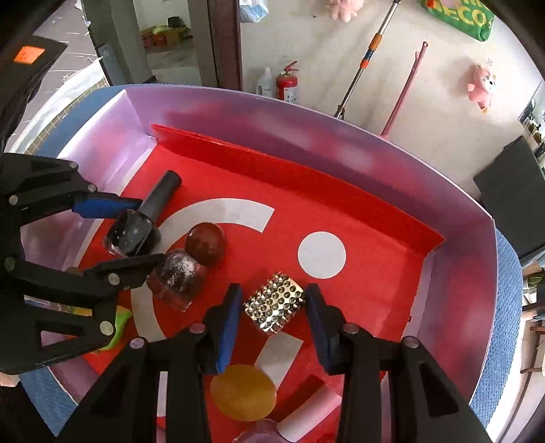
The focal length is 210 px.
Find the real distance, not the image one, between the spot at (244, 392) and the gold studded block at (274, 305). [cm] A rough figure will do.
5 cm
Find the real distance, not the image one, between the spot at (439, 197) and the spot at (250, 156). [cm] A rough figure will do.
It's about 13 cm.
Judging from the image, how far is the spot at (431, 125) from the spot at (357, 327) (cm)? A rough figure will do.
About 133 cm, straight-line.
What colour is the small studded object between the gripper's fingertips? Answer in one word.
Gold
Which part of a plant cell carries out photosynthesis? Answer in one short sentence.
Photosynthesis takes place in the chloroplasts.
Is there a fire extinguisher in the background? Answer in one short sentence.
Yes, there is a fire extinguisher in the background.
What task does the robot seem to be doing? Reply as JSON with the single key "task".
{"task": "picking up or placing a small studded metallic object in a bin"}
